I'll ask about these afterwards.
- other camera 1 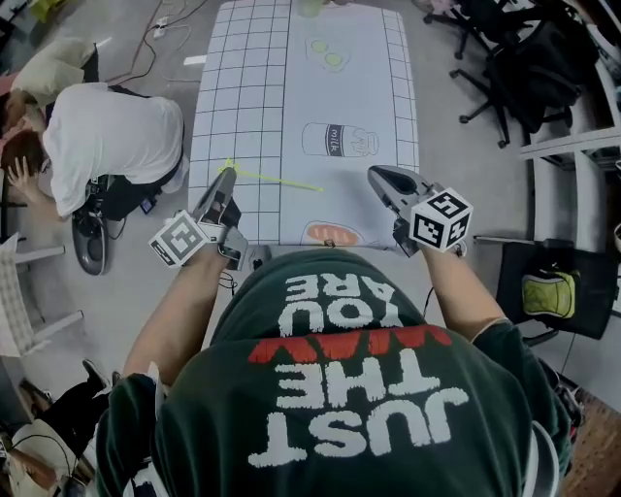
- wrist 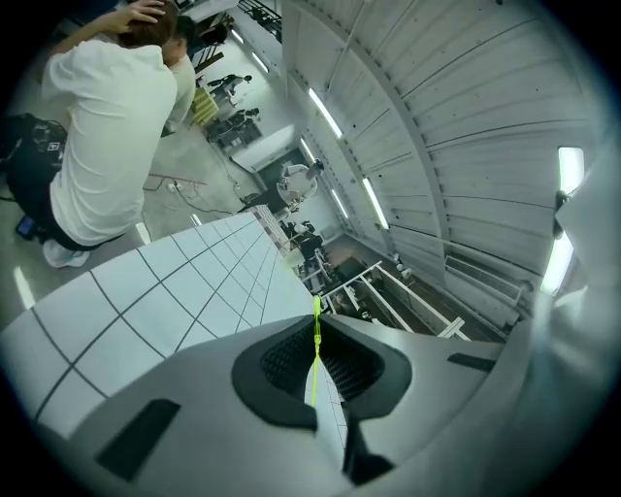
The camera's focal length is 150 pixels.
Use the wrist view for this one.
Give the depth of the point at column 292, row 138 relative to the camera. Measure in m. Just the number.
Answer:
4.37
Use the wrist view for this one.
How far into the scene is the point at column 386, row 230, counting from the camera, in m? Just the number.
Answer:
3.91
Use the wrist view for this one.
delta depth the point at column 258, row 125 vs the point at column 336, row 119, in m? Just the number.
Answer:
0.68
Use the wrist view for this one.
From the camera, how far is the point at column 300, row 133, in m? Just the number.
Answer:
4.30
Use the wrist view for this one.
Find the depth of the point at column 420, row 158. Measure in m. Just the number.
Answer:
1.50
